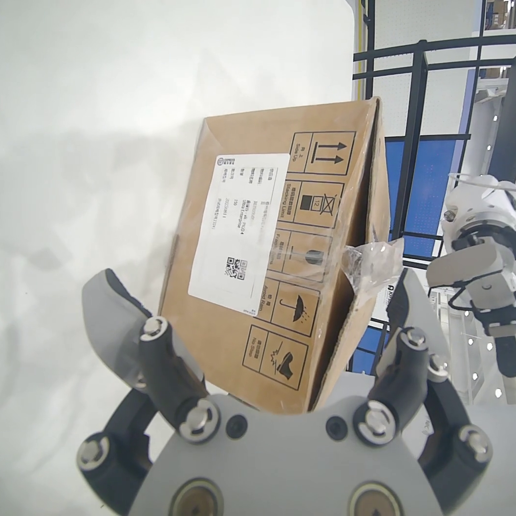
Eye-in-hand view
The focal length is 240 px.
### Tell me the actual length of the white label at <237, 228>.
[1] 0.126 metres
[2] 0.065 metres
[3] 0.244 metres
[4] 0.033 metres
[1]

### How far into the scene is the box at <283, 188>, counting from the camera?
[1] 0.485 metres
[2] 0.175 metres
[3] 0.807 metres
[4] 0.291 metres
[2]

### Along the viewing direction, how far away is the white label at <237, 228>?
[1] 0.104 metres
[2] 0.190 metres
[2]

